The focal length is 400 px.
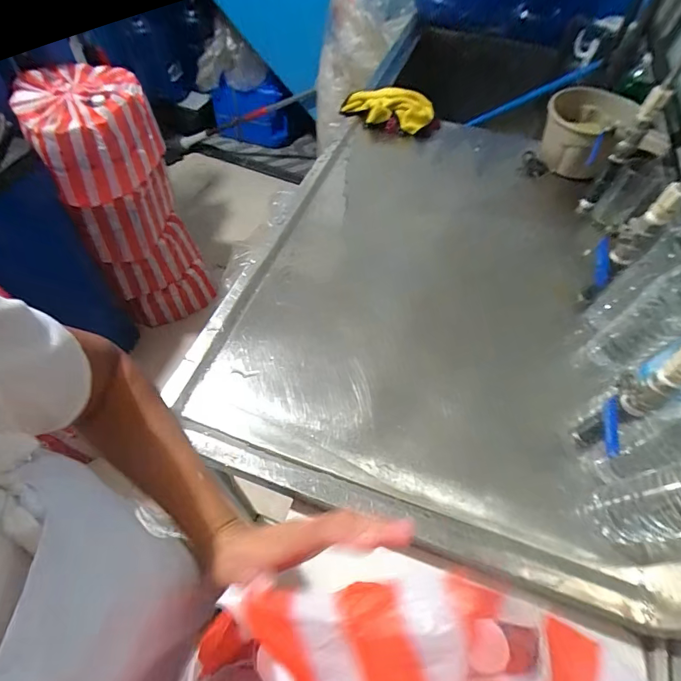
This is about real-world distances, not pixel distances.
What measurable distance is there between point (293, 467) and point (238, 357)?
179 millimetres

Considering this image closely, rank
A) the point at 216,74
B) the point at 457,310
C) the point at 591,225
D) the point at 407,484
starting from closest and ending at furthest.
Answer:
the point at 407,484 < the point at 457,310 < the point at 591,225 < the point at 216,74

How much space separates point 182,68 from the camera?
1.712m

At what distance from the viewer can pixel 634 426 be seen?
450mm

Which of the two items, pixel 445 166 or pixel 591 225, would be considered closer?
pixel 591 225

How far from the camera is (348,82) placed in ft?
4.845

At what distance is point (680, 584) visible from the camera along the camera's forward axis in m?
0.422

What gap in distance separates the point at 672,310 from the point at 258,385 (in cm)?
51.6

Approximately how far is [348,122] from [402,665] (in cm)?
96.8

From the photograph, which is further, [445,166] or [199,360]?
[445,166]

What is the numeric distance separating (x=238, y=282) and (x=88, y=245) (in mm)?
822

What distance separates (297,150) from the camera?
6.554 feet

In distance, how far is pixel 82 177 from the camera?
39.39 inches

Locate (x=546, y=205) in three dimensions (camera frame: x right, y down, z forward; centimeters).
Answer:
(44.7, -29.2, 89.9)

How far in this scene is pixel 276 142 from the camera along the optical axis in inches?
76.94

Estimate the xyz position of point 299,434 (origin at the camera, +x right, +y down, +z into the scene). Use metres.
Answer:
(-0.054, 0.121, 0.510)

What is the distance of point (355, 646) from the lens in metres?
0.211

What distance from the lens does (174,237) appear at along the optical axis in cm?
137.2

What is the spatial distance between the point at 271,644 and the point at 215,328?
432 millimetres

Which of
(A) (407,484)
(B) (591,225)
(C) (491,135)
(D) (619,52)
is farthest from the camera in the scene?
(C) (491,135)

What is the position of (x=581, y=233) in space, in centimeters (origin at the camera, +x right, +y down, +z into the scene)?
(46.9, -20.7, 80.7)

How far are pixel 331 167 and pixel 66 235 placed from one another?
70.9 centimetres
